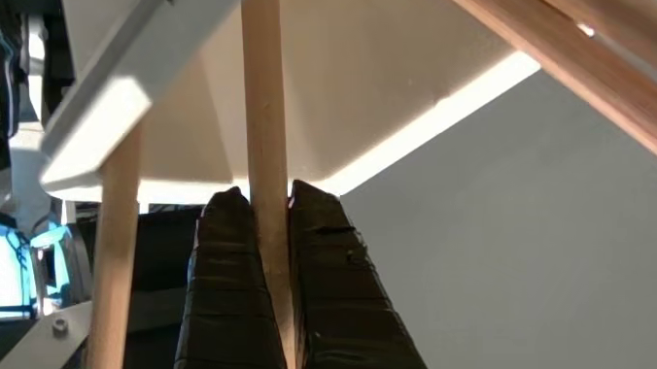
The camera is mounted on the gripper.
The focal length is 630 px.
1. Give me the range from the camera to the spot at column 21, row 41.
Estimated at 58.6 centimeters.
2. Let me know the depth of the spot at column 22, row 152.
Roughly 75.3 centimeters from the viewpoint.
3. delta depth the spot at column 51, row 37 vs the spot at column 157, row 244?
13.0 centimeters, approximately.
